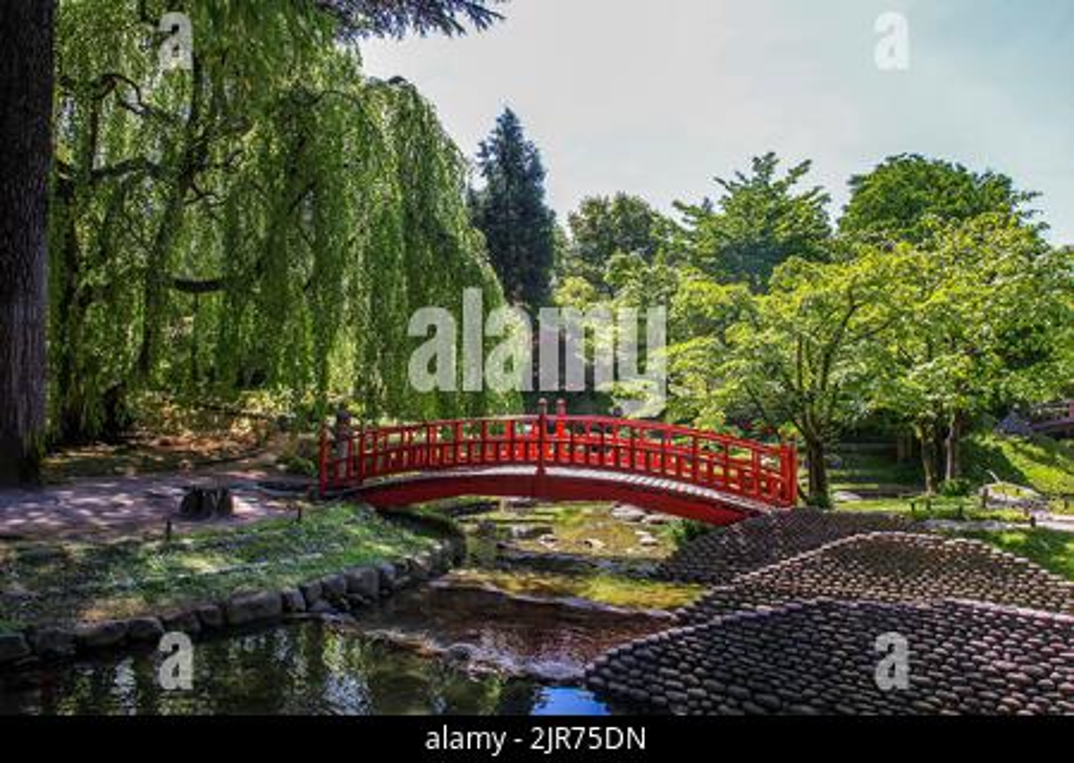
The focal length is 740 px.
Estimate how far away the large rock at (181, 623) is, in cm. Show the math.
Edges: (161, 618), (200, 625)
Actual size: about 39.7 cm
Apparent size = sqrt((200 - 161)^2 + (625 - 618)^2) = 40 px
Depth = focal length * actual size / apparent size = 740 * 39.7 / 40 = 734.5 cm
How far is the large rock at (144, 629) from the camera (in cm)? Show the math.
Edges: (128, 630), (163, 630)
Actual size: about 33.0 cm
Apparent size = 163 - 128 = 35 px
Depth = focal length * actual size / apparent size = 740 * 33.0 / 35 = 697.7 cm
